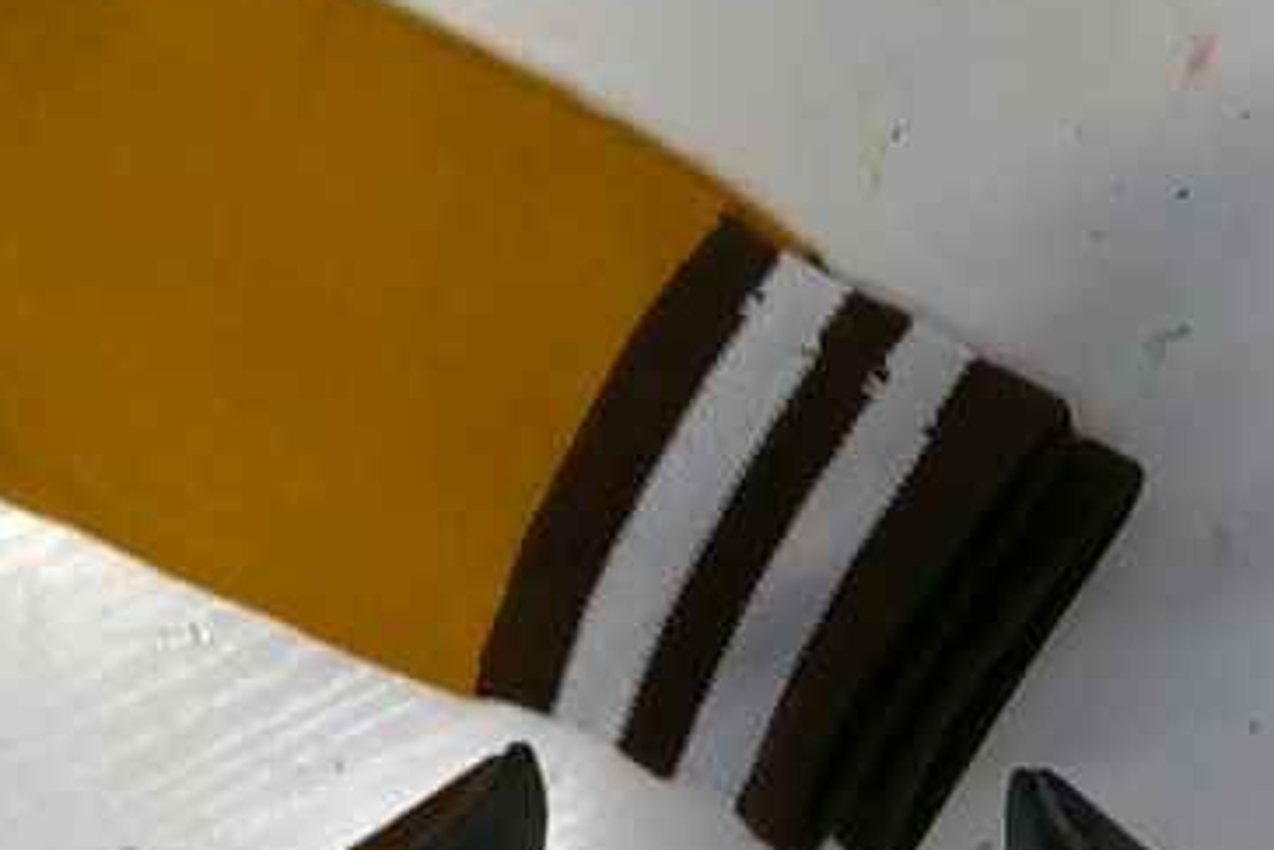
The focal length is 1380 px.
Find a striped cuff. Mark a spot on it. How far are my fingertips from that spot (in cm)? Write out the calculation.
Where the fingertips would meet: at (769, 794), depth ≈ 14.9 cm
Striped cuff: at (810, 543), depth ≈ 19.5 cm
Ahead = object depth − fingertip depth = 19.5 − 14.9 = 4.6 cm
Right of the fingertips ≈ 0.4 cm
Down from the fingertips ≈ -3.0 cm
Straight-line distance = √(ahead² + right² + down²) = √(4.6² + 0.4² + (-3.0)²) = 5.5 cm
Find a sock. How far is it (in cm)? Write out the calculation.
Pixel: (124, 229)
Edges: (247, 604), (463, 42)
Apparent size = √((463 − 247)² + (604 − 42)²) = 602 px
Actual size ≈ 8.2 cm
Depth = focal length × actual size ÷ apparent size = 1380 × 8.2 ÷ 602 = 18.8 cm
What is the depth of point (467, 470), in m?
0.189
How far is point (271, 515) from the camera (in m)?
0.189
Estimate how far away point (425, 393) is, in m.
0.187
